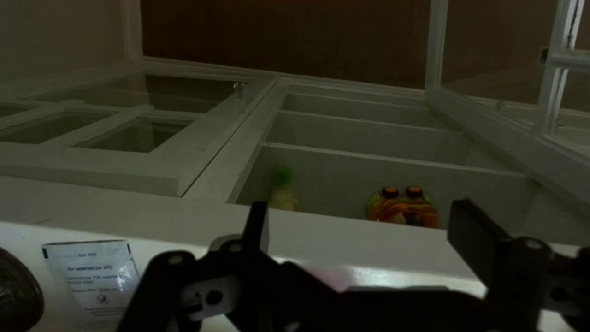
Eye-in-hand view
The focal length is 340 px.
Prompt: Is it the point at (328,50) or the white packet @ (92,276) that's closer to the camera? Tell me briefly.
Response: It's the white packet @ (92,276).

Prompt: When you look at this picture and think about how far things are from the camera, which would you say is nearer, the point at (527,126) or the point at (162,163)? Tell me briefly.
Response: The point at (162,163), it seems.

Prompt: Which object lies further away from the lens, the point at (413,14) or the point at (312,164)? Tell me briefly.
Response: the point at (413,14)

